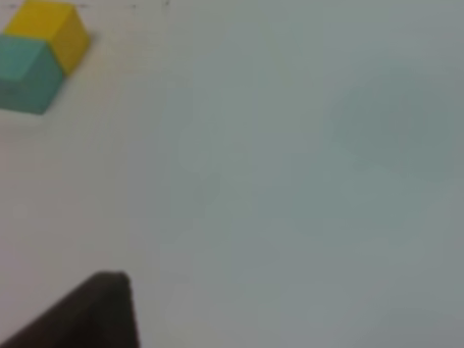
TCP lateral offset to the yellow block at pixel x=47, y=30 - 7.4 inches to the left
approach-axis distance from the fingertips to the yellow block at pixel x=47, y=30 - 13.4 inches
